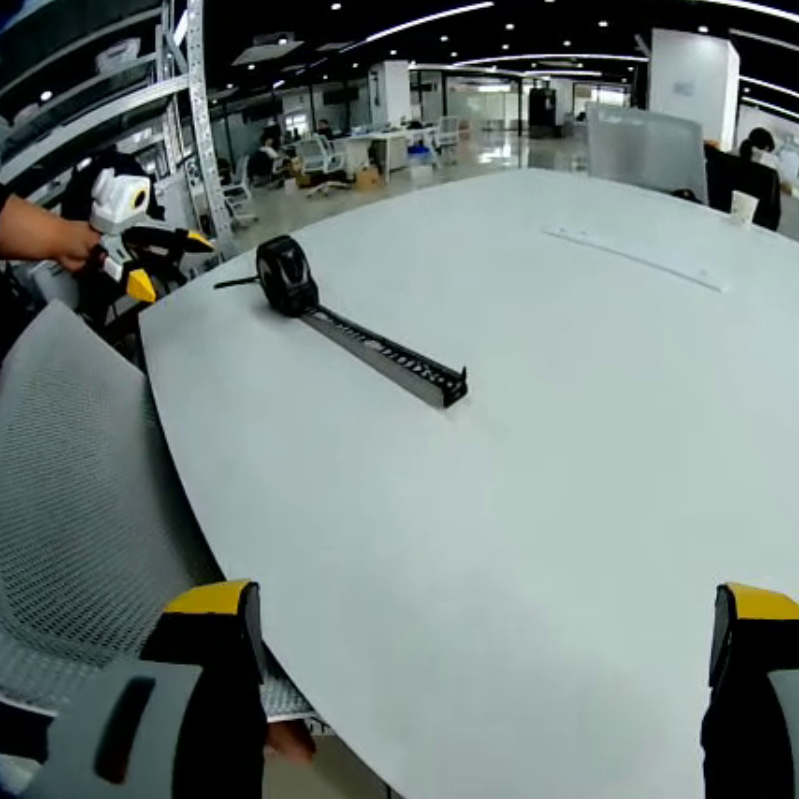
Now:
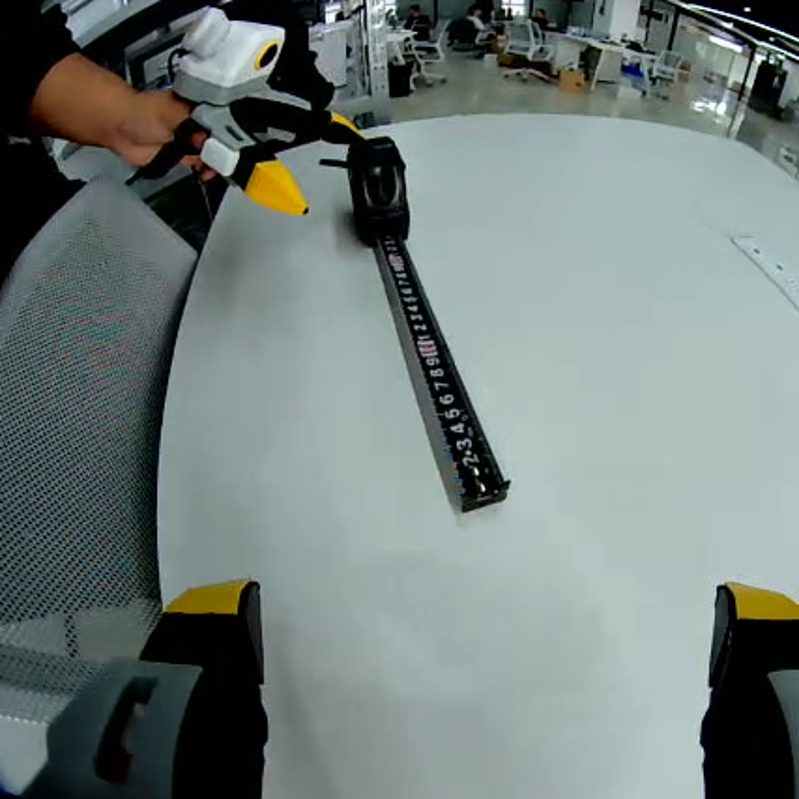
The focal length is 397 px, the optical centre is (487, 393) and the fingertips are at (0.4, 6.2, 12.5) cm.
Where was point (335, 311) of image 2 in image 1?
[284, 363]
